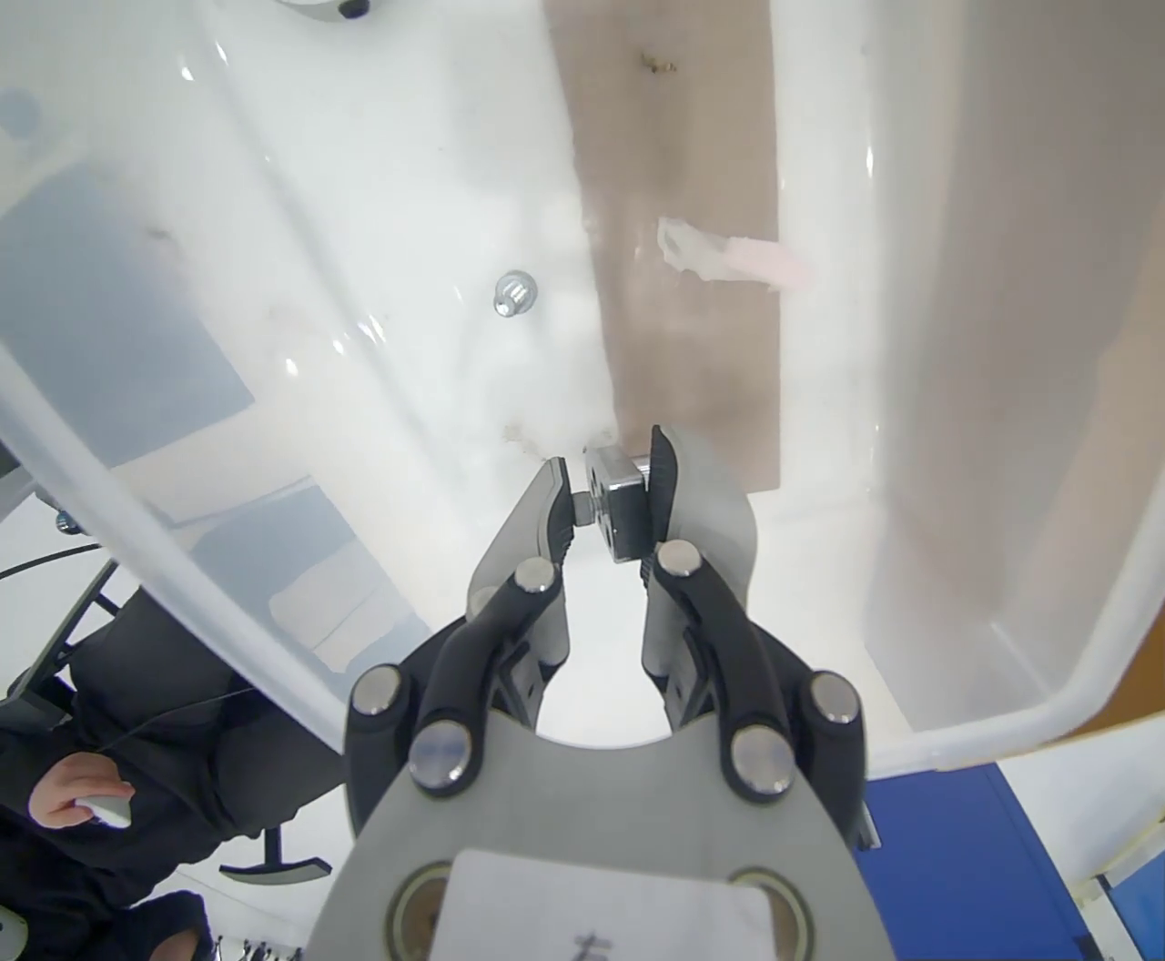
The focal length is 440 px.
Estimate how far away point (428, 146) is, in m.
0.120
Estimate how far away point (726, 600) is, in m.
0.081
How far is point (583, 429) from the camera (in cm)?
17.0
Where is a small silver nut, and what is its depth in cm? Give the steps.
Position in the image: (516, 294)
Edges: (515, 270), (515, 315)
Apparent size = 315 − 270 = 45 px
True size ≈ 1.4 cm
Distance = focal length × true size ÷ apparent size = 440 × 1.4 ÷ 45 = 13.7 cm
